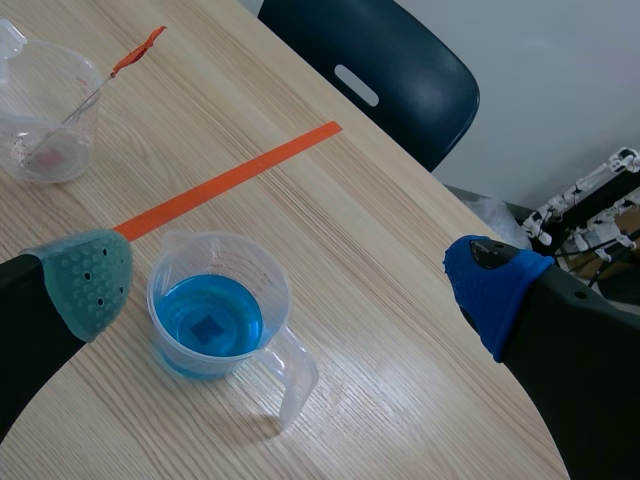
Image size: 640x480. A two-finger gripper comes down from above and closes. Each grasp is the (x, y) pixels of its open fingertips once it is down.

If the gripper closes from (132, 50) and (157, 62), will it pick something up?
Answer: Yes

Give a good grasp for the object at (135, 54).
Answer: [[127, 48], [161, 68]]

